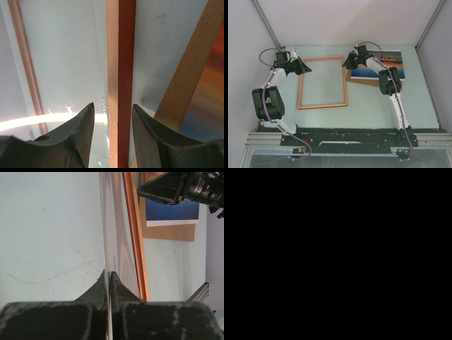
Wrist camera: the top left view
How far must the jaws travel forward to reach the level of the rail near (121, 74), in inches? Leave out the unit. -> 0.6
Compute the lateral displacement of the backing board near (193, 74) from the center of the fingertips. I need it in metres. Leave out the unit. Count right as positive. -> +0.052
